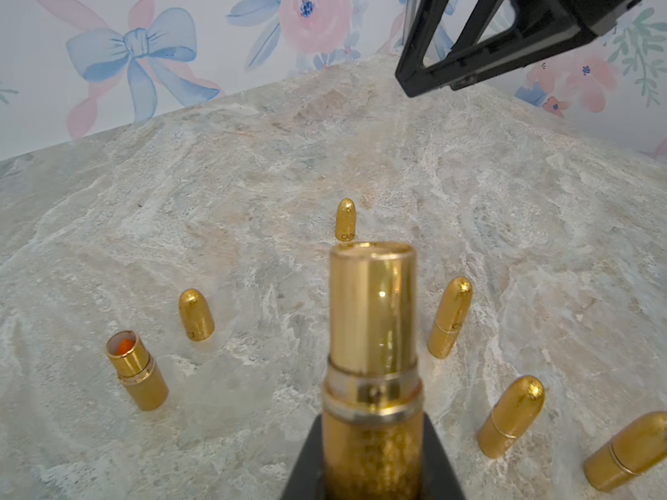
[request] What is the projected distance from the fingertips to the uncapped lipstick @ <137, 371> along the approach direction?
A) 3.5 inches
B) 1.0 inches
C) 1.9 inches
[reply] A) 3.5 inches
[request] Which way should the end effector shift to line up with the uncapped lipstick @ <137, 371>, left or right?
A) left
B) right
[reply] A) left
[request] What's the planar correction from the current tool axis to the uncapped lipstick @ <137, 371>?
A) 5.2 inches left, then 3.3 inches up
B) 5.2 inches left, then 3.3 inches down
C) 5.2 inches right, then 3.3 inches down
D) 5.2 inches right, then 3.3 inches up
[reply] B) 5.2 inches left, then 3.3 inches down
